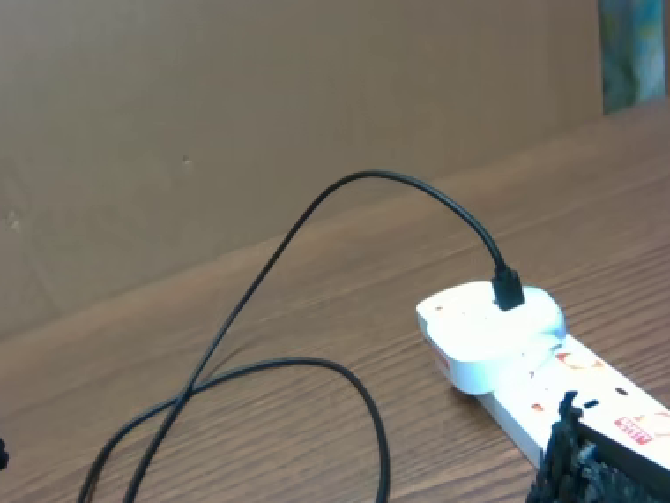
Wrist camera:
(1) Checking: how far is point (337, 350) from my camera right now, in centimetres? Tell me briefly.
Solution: Approximately 43.2 centimetres.
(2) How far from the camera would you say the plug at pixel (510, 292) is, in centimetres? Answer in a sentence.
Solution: It's about 32.0 centimetres away.
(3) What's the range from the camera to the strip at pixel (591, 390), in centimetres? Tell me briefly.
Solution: Maybe 30.4 centimetres.
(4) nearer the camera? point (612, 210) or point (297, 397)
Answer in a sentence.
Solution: Point (297, 397) is closer to the camera.
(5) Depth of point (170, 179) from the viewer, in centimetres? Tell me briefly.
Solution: 59.0 centimetres from the camera.
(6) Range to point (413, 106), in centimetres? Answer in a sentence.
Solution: It's about 63.2 centimetres away.
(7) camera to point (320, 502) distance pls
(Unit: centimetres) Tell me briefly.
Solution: About 31.7 centimetres from the camera.
